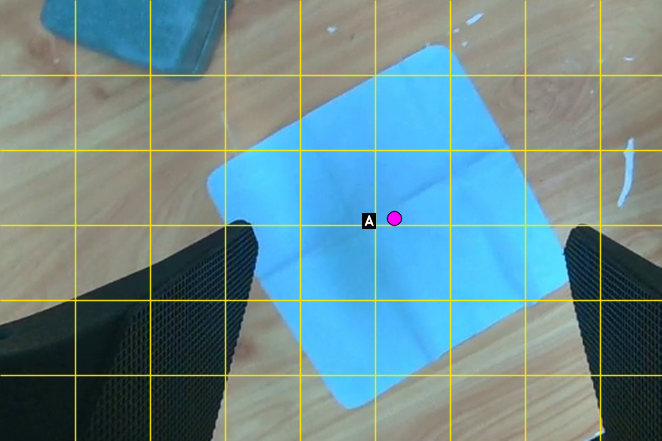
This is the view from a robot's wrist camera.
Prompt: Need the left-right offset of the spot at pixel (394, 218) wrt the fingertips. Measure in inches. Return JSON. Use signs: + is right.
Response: {"right_in": -0.3}

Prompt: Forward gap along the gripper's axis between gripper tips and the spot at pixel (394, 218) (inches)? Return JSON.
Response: {"value_in": 3.1}

